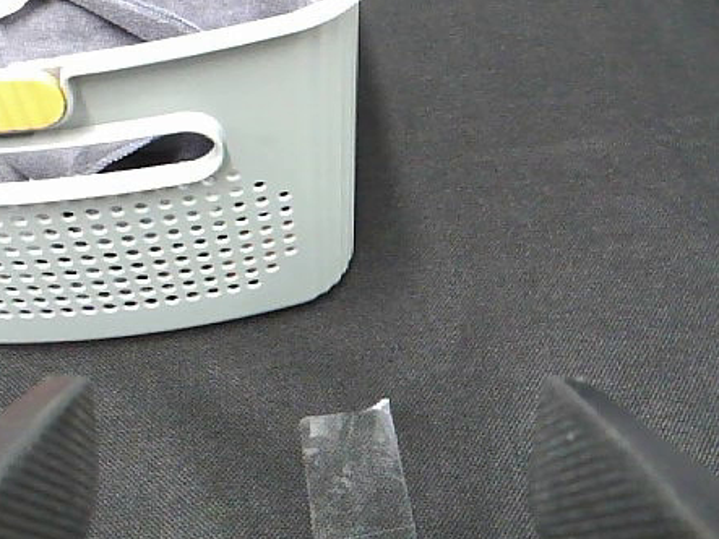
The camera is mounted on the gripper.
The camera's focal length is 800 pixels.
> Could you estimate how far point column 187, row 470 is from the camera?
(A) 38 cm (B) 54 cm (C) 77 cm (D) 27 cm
A
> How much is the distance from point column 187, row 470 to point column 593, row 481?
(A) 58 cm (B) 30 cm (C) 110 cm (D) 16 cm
B
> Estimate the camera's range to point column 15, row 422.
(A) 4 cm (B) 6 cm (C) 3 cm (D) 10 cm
D
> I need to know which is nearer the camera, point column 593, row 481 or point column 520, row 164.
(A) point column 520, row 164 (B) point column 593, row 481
B
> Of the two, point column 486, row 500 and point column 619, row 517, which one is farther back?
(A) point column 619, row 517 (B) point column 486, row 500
B
